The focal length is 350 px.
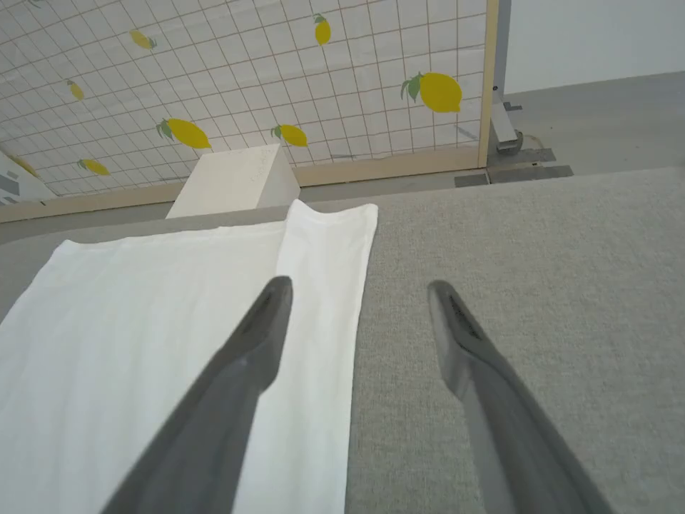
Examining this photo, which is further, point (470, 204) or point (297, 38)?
point (297, 38)

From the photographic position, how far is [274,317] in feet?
0.308

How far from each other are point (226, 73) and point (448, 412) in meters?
0.760

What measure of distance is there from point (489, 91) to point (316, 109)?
1.154ft

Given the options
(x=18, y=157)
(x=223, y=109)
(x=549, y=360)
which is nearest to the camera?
(x=549, y=360)

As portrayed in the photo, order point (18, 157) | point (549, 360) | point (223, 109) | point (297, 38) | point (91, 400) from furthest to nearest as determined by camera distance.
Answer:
point (18, 157) → point (223, 109) → point (297, 38) → point (91, 400) → point (549, 360)

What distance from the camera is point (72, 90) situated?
784 mm

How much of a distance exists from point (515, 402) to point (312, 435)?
152 mm

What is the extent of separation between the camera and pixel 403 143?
2.598 ft

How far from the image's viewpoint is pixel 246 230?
33.4cm

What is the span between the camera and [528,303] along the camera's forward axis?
21.9 centimetres

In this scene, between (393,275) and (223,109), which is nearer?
(393,275)

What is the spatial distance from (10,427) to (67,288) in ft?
0.436

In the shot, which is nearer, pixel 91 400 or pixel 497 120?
pixel 91 400

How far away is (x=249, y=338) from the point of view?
8.6cm

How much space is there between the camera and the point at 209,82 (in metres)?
0.735

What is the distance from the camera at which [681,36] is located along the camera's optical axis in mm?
698

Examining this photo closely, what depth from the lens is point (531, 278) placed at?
23.1cm

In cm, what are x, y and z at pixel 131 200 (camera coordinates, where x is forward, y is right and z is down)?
(107.1, -64.6, -17.4)

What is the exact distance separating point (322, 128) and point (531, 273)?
0.656 metres

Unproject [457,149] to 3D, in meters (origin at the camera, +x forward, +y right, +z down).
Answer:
(0.785, 0.259, -0.242)

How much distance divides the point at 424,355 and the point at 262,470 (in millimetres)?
111

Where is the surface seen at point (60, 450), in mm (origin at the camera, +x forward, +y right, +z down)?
(229, -189, 130)
